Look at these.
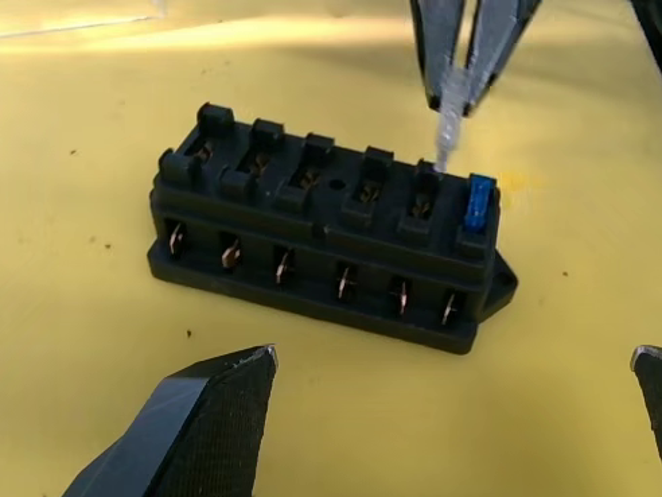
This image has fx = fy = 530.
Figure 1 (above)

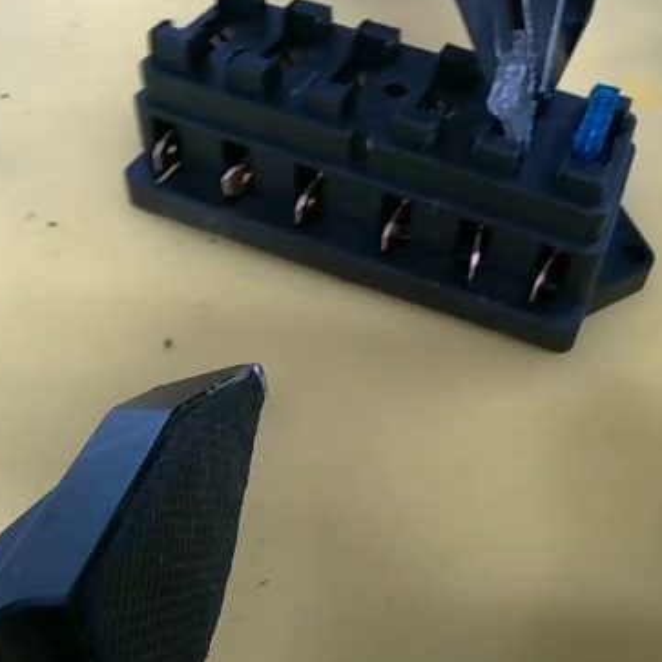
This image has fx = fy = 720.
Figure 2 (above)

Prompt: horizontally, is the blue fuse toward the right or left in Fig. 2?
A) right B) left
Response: A) right

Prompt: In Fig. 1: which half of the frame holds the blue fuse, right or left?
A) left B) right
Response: B) right

